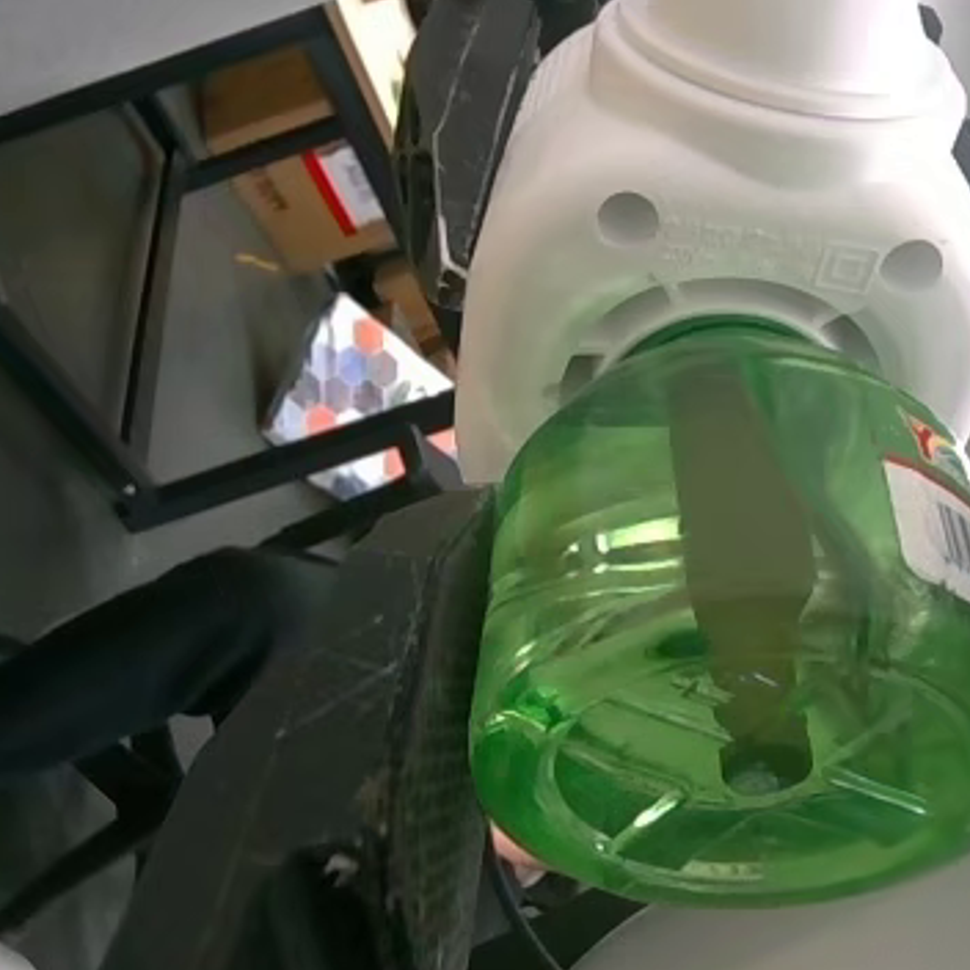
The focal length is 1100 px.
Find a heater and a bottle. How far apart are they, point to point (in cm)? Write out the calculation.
Heater: pixel (731, 122), depth ≈ 8.9 cm
Bottle: pixel (761, 646), depth ≈ 7.1 cm
Offset in the image plane ≈ 3.9 cm
Depth offset = 8.9 − 7.1 = 1.8 cm
Straight-line distance = √(offset in the image plane² + depth offset²) = √(3.9² + 1.8²) = 4.3 cm
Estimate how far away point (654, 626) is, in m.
0.070
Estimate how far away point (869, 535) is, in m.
0.073
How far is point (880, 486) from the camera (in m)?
0.077
